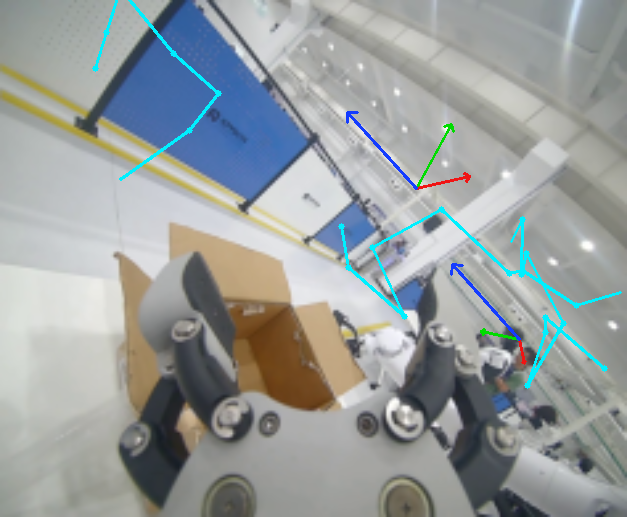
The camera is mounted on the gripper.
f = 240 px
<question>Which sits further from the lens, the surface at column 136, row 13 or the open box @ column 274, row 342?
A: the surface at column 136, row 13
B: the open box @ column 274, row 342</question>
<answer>A</answer>
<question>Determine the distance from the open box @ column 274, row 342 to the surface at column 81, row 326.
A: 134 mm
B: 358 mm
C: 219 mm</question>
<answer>B</answer>
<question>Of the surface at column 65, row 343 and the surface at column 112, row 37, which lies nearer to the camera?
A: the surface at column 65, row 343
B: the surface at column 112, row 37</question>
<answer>A</answer>
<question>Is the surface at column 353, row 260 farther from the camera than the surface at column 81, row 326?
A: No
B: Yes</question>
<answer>B</answer>
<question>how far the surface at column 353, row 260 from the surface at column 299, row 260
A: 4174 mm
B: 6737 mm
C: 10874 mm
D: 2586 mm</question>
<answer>D</answer>
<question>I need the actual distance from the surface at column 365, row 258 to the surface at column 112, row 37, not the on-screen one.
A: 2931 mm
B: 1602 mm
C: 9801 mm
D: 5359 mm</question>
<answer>D</answer>
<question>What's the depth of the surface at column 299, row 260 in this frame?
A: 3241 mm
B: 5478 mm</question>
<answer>A</answer>
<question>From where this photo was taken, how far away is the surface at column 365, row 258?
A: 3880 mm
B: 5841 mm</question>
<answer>B</answer>
